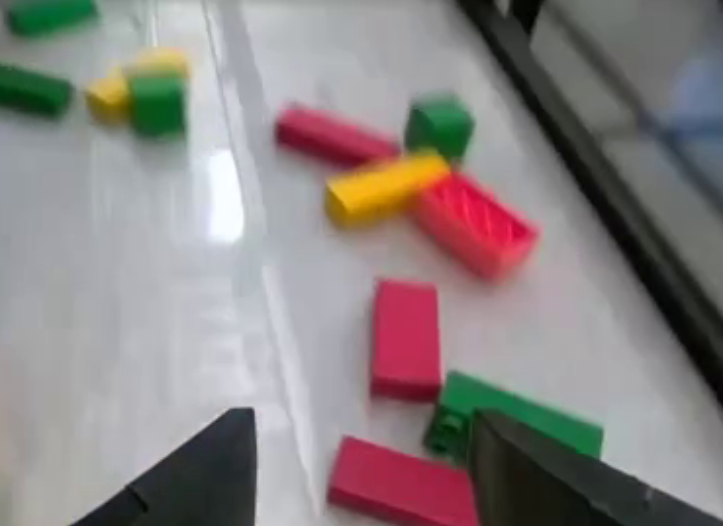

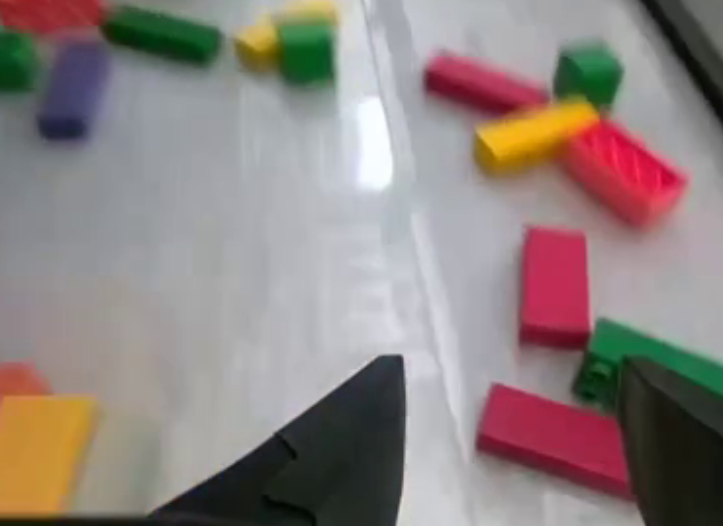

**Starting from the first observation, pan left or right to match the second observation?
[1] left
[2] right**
1

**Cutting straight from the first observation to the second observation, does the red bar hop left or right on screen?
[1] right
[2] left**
1

